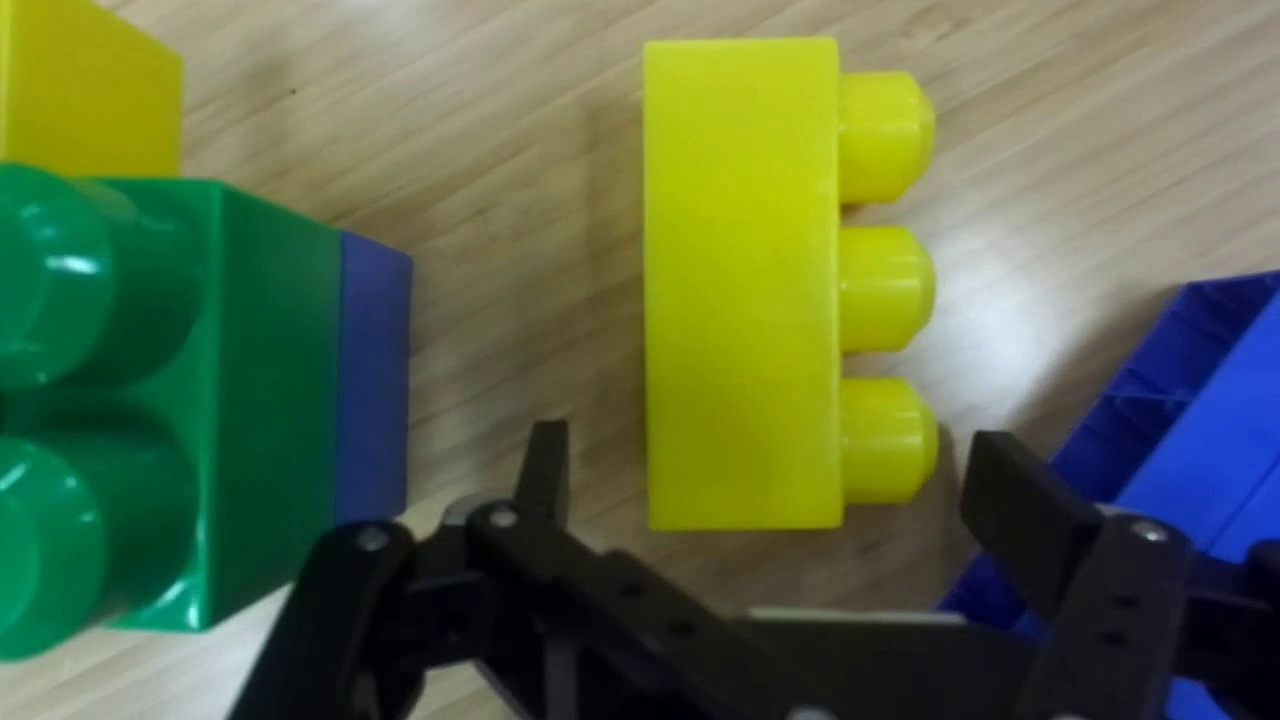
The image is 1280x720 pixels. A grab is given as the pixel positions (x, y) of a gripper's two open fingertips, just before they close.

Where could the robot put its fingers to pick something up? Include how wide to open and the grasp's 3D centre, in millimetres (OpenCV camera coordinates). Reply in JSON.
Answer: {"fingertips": [[596, 299], [958, 294]], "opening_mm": 76, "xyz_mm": [29, -14, 156]}

